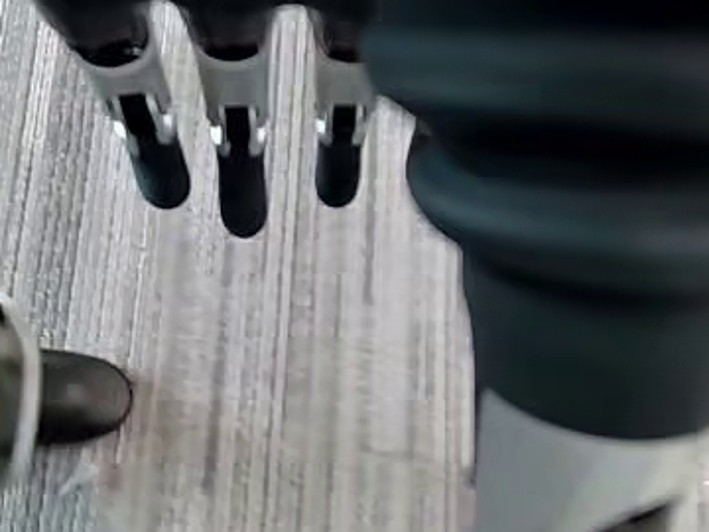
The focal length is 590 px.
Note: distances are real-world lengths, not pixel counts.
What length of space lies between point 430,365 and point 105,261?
0.289 m

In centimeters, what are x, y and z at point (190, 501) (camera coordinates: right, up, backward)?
(-12.1, -17.3, -41.4)

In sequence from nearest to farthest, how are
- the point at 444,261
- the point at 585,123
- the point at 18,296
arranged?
the point at 585,123
the point at 18,296
the point at 444,261

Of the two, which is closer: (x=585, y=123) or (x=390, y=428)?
(x=585, y=123)

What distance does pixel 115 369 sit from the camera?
1.344 feet

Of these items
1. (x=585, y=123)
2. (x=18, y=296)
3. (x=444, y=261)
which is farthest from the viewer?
(x=444, y=261)

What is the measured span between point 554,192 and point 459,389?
0.511 metres

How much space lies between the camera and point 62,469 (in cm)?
38.5

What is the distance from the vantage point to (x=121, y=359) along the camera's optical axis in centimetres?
41.9

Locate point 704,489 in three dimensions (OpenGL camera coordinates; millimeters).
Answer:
(381, -246, -664)

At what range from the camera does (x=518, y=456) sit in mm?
68

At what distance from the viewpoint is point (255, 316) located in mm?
472

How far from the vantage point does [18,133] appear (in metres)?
0.436

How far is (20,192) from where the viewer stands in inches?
16.69

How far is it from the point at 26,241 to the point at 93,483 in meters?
0.181

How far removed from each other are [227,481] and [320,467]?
0.076 metres

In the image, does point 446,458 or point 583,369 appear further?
point 446,458

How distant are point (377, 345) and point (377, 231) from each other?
0.105 metres

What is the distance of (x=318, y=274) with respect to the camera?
506mm

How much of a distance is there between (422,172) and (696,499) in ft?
2.435

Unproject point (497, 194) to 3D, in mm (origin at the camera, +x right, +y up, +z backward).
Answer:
(12, 6, -53)

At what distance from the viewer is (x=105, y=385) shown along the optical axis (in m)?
0.395

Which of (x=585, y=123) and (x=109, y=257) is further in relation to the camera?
(x=109, y=257)
